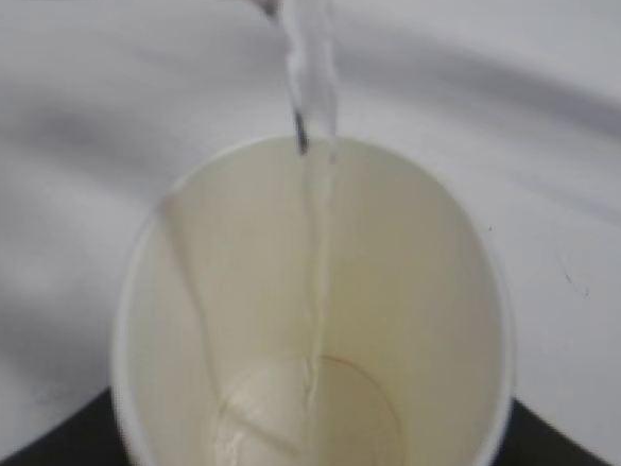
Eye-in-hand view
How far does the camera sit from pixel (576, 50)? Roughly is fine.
44 cm

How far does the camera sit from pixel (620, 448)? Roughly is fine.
22 cm

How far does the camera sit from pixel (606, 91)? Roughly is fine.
40 cm

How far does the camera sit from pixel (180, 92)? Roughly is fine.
35 cm

